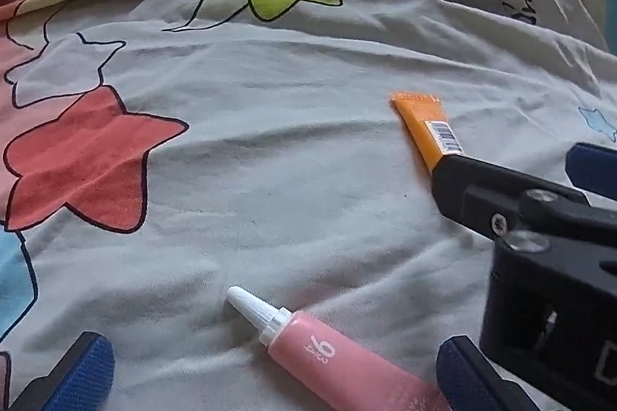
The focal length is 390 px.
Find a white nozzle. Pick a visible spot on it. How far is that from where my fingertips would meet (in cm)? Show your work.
Where the fingertips would meet: pixel (273, 328), depth ≈ 13.1 cm
White nozzle: pixel (258, 311), depth ≈ 10.8 cm
Ahead = object depth − fingertip depth = 10.8 − 13.1 = -2.3 cm
Right of the fingertips ≈ -0.4 cm
Down from the fingertips ≈ -1.1 cm
Total distance = √(ahead² + right² + down²) = √((-2.3)² + (-0.4)² + (-1.1)²) = 2.6 cm
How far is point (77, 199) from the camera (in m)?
0.129
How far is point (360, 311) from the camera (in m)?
0.114
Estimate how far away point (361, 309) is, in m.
0.114
